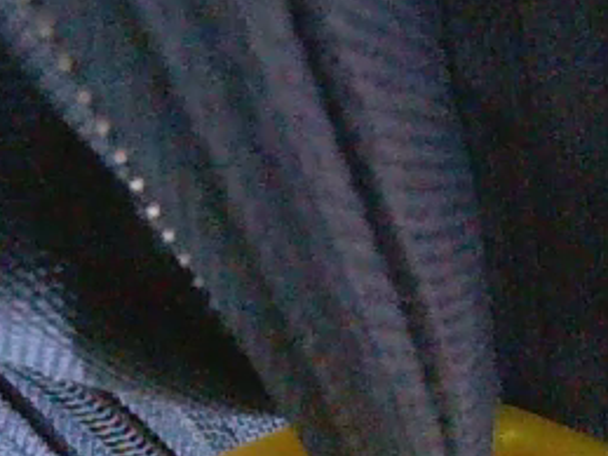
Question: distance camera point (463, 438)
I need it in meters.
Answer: 0.061m

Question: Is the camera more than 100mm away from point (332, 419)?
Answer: no

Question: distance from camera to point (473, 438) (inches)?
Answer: 2.5in

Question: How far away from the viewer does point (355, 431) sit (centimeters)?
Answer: 5.9cm

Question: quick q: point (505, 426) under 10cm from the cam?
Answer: yes

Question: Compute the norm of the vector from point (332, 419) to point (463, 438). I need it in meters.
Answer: 0.009m

